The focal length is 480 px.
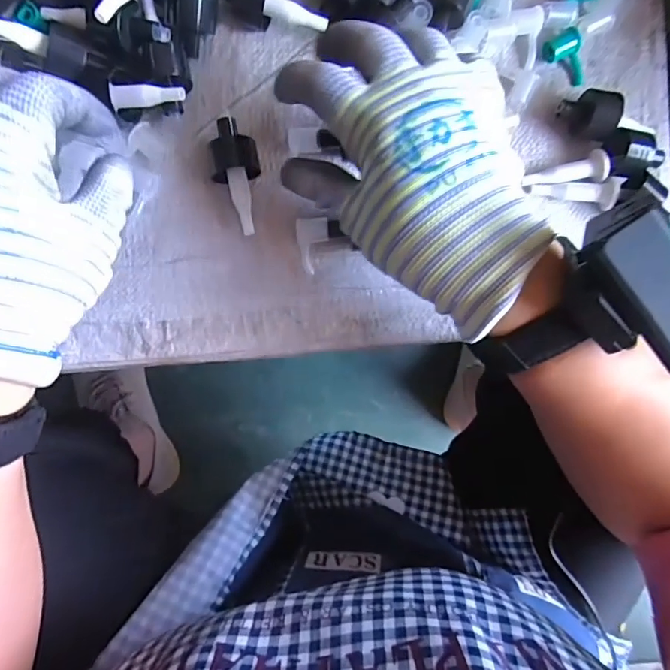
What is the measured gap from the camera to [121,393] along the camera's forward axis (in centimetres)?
64.3

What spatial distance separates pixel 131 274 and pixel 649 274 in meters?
0.28

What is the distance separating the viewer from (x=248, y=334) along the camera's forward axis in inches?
12.72

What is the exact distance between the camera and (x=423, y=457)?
400 millimetres

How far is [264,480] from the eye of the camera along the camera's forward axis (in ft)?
1.26

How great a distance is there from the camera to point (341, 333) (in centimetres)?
32.9

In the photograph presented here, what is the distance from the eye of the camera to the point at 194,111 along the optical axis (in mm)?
311

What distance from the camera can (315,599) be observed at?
0.752 ft

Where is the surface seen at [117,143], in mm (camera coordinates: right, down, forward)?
(-135, -118, 299)

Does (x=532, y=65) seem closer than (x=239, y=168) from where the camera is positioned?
No

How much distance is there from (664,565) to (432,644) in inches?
5.17

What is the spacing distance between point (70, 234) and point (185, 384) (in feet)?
1.67

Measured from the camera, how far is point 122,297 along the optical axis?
1.026 ft

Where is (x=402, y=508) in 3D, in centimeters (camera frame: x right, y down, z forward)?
(5.4, 14.0, 39.2)

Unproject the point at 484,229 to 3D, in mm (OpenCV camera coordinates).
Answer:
(67, -47, 216)

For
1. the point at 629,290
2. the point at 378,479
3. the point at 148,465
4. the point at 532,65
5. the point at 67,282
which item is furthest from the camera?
the point at 148,465

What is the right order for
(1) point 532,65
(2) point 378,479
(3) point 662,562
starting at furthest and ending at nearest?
(2) point 378,479, (1) point 532,65, (3) point 662,562

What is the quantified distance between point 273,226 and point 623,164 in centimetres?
23.7

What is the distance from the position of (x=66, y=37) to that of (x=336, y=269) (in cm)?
20.5

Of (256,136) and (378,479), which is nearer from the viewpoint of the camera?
(256,136)

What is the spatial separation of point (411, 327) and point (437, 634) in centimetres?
18.5

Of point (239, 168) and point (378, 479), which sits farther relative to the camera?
point (378, 479)

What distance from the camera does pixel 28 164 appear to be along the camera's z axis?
203 mm
